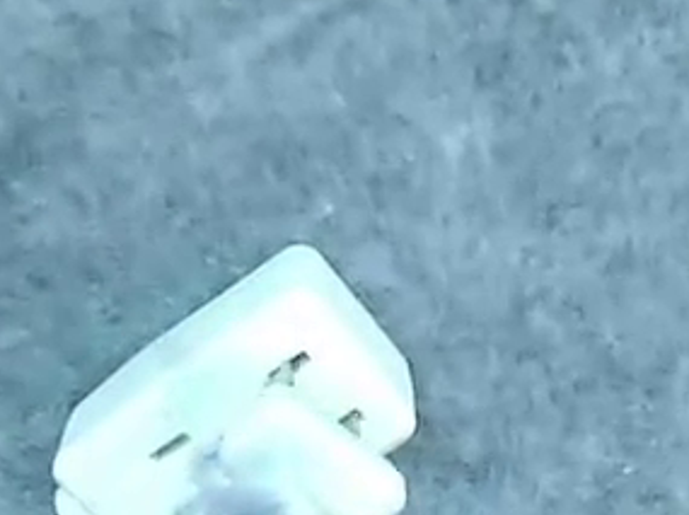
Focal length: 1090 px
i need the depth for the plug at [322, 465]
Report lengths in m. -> 0.144 meters
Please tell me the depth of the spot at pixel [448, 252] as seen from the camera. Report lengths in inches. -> 6.6 inches
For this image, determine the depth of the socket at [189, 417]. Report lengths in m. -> 0.154 meters
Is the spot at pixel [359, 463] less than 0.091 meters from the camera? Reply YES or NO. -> NO
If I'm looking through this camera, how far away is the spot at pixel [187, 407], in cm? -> 15.4 centimeters
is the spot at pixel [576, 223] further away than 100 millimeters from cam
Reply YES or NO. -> YES
